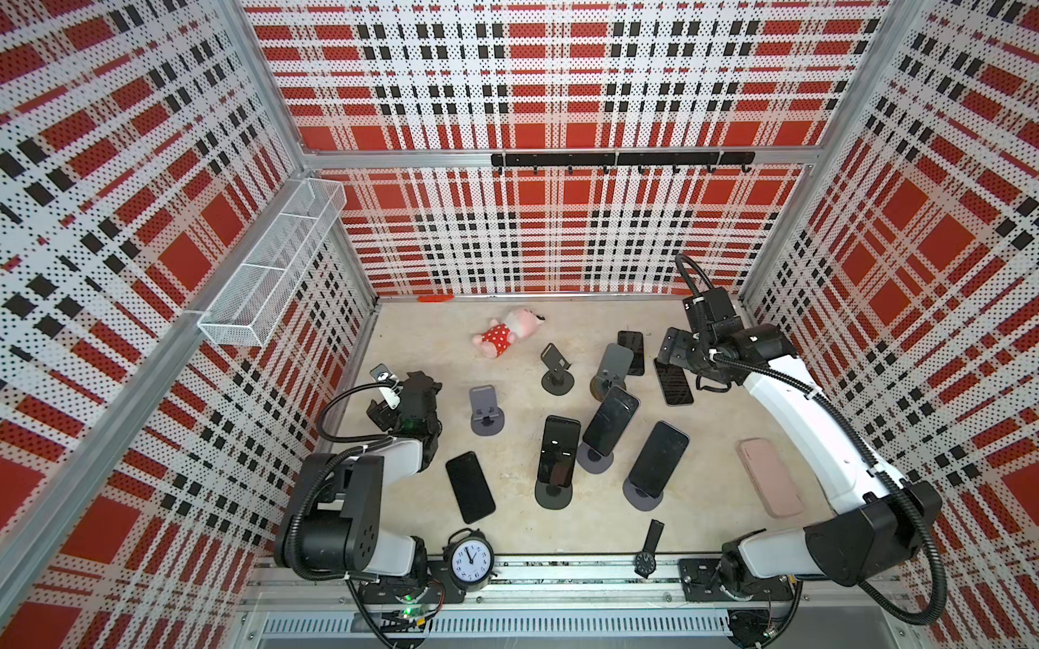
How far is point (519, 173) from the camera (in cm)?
96.5
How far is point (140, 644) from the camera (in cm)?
55.5
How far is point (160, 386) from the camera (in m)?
0.557
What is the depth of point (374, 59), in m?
0.773
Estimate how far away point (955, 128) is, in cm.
63.8
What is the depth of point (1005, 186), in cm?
57.2
